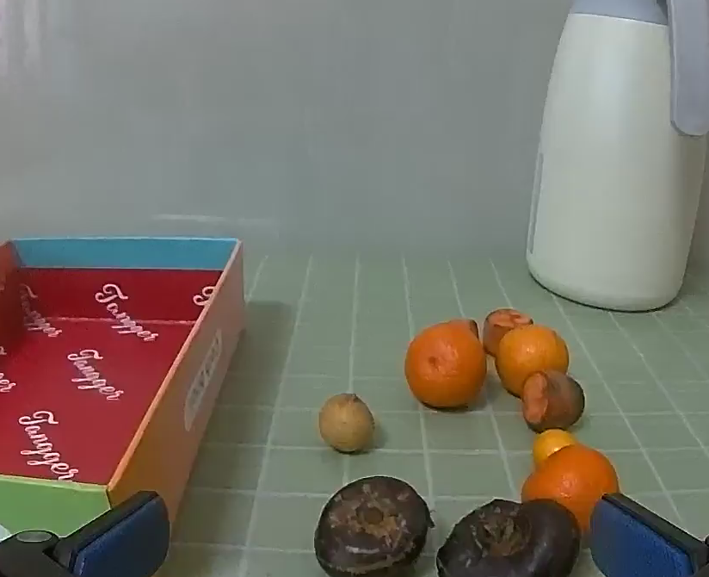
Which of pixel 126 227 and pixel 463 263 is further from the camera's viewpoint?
pixel 126 227

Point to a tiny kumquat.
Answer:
(552, 443)

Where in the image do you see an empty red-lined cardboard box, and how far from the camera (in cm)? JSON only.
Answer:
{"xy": [21, 386], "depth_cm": 32.4}

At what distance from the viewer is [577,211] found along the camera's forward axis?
429 mm

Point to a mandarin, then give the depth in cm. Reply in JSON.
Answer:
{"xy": [570, 482], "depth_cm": 22.1}

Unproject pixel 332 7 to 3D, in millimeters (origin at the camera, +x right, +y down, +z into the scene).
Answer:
(-20, -233, 499)

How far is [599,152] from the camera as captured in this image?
0.408 meters

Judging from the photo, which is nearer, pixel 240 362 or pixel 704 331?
pixel 240 362

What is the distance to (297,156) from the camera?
21.43 inches

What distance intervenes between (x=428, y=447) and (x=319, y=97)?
33.6 centimetres

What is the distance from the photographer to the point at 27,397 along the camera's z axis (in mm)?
315

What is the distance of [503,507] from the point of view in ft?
0.706

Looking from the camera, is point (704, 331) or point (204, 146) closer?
point (704, 331)

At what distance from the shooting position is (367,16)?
0.500 meters

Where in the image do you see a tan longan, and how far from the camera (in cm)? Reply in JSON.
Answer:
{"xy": [348, 422], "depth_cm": 28.0}

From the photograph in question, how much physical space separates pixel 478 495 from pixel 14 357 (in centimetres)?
28.2

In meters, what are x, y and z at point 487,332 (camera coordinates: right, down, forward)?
(0.079, 0.026, 0.379)

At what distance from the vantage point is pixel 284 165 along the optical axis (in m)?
0.547

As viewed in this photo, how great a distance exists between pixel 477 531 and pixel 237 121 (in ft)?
1.390

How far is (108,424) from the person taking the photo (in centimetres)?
29.7

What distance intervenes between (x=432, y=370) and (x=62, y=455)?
0.183 meters
